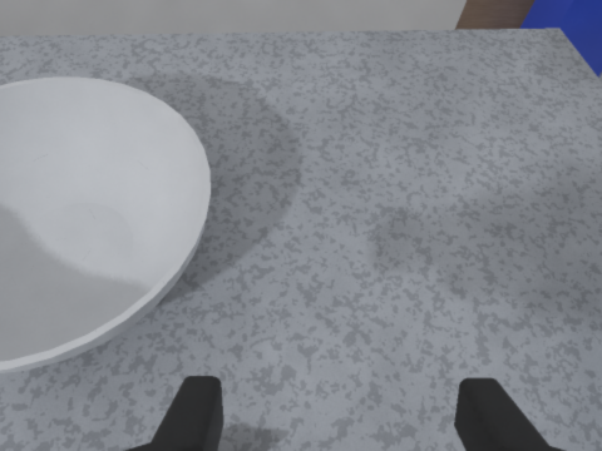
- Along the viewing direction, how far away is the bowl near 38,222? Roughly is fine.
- Maybe 24 cm.
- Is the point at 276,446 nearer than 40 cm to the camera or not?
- yes
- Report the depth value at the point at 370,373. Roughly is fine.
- Its depth is about 21 cm.
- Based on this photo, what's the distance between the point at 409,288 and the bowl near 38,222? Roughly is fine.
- I'd say 21 cm.
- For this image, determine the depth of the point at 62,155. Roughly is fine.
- About 25 cm from the camera.
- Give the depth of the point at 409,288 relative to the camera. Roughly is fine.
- It's 24 cm away.
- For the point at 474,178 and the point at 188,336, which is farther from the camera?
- The point at 474,178.
